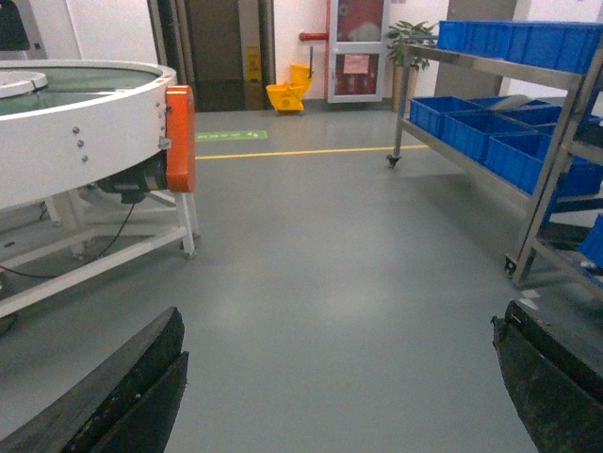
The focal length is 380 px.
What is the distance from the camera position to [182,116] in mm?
1511

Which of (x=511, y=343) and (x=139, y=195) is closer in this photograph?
(x=511, y=343)

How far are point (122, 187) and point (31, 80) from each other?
0.576 metres

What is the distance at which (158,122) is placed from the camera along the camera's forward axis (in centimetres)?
145.4

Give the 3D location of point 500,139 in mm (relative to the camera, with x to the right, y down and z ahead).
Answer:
(974, -495, 1934)

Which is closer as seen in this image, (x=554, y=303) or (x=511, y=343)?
(x=511, y=343)

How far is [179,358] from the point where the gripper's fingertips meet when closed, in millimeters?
52

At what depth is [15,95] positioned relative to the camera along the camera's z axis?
1.468 m

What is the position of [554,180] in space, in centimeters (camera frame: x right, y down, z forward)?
(94.1, -21.3, 145.6)

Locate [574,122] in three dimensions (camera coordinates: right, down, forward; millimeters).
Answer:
(942, -407, 1348)

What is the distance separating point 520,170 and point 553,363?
1.903 metres

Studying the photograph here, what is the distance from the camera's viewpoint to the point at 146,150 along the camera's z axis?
1.405 m

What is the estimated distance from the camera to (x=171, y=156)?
4.985ft

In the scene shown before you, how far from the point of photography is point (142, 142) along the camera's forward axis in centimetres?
138.0

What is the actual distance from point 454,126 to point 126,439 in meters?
2.410

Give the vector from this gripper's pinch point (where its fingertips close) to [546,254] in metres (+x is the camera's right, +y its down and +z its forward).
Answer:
(0.944, 0.051, 1.422)

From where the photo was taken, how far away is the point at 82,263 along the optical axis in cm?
175.4

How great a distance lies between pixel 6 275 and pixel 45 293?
0.357m

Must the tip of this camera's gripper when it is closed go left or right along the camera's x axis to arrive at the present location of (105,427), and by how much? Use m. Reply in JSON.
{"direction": "left", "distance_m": 0.046}

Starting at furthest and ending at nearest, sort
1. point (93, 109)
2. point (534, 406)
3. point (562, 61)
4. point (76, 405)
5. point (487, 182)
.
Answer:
point (487, 182)
point (562, 61)
point (93, 109)
point (534, 406)
point (76, 405)

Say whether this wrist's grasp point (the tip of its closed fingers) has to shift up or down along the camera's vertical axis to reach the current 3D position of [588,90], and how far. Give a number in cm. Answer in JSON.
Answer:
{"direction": "up", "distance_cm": 52.0}

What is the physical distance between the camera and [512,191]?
5.691 feet

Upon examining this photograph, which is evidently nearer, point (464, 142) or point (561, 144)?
point (561, 144)

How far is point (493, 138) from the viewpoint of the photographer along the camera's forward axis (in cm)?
189.4

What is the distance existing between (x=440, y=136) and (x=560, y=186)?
1.037 m

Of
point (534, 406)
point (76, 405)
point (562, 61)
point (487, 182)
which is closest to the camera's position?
point (76, 405)

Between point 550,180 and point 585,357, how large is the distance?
167.7cm
